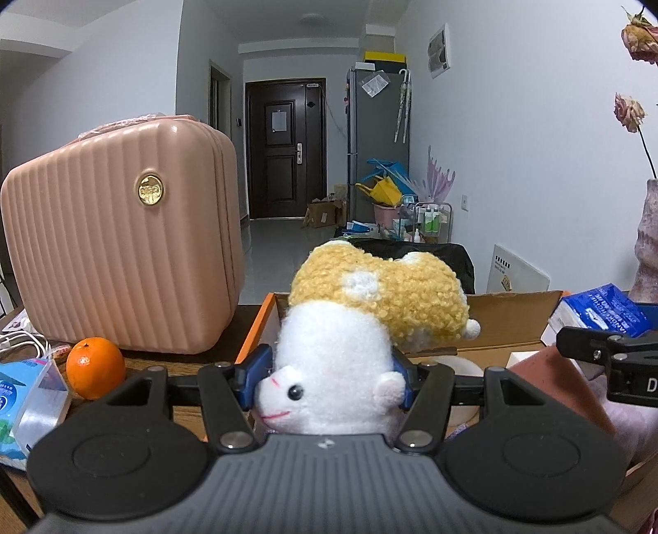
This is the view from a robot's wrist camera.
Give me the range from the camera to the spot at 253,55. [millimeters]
About 3583 millimeters.

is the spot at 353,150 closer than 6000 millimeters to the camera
Yes.

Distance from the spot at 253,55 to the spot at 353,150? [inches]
About 104.1 inches.

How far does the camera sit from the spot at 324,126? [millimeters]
About 4153 millimeters.

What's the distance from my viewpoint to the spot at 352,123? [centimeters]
About 254.6 centimeters.

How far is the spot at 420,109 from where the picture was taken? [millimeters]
About 2216 millimeters.

